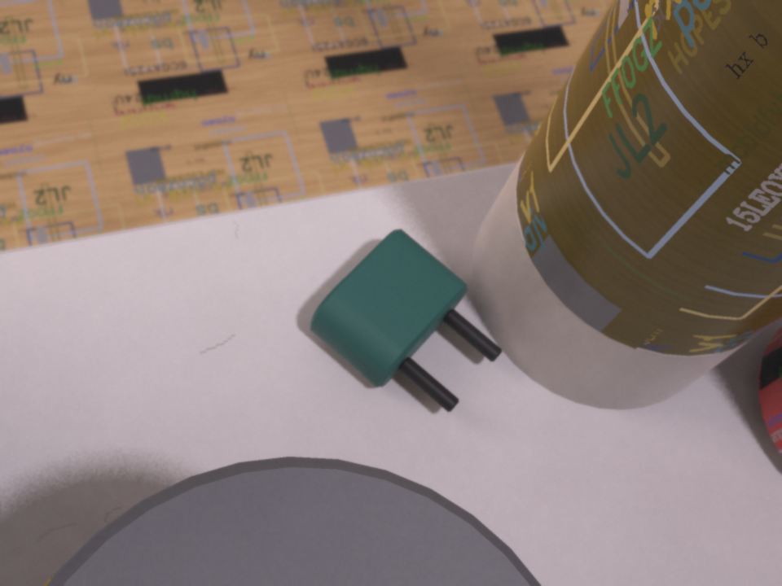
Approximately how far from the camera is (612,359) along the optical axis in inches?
10.37

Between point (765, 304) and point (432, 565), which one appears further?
point (765, 304)

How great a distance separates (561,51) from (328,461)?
111.2 cm

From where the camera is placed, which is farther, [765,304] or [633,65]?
[765,304]

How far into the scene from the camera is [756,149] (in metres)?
0.18

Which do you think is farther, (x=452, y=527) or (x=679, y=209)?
(x=679, y=209)

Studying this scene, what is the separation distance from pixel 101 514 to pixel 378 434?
71 millimetres

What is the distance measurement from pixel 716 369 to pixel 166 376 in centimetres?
15.3

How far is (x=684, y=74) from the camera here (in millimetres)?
188

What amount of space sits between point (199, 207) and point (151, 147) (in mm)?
80

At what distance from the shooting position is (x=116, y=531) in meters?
0.13

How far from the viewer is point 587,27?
122.1 cm

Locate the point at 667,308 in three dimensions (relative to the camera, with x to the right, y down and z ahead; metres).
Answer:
(0.061, 0.004, 0.236)

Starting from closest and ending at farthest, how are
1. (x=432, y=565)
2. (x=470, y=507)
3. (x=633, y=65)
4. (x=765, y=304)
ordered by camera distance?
(x=432, y=565) → (x=633, y=65) → (x=765, y=304) → (x=470, y=507)

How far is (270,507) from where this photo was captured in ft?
0.45

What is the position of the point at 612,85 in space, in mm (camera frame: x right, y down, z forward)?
(44, -41, 210)

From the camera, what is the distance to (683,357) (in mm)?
257

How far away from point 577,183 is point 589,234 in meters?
0.01

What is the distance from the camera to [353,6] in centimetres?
116.4

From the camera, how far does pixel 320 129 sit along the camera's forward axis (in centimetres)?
108.9

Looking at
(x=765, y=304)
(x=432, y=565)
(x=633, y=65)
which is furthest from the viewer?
(x=765, y=304)

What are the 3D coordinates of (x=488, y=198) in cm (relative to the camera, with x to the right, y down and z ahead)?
(2.8, -2.8, 31.2)
